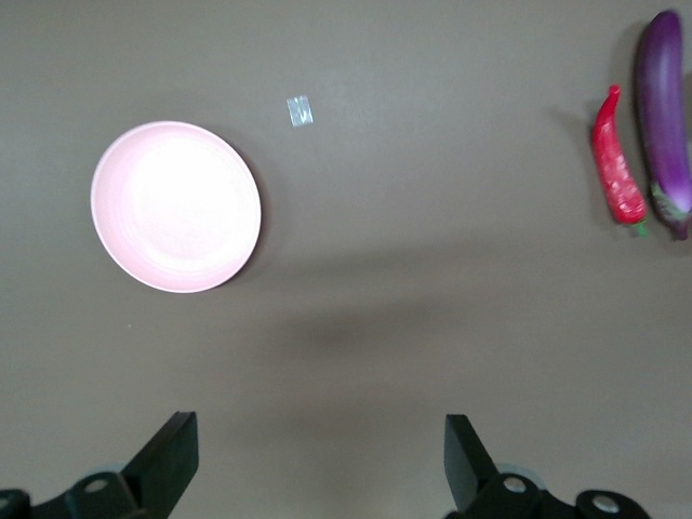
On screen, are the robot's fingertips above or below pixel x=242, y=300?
Below
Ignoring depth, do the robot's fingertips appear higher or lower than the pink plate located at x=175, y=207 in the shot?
Lower
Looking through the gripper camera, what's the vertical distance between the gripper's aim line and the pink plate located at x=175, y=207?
Up 4 inches
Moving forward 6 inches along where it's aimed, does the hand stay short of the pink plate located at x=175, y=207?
Yes
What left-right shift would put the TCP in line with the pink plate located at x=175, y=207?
Left 8 inches
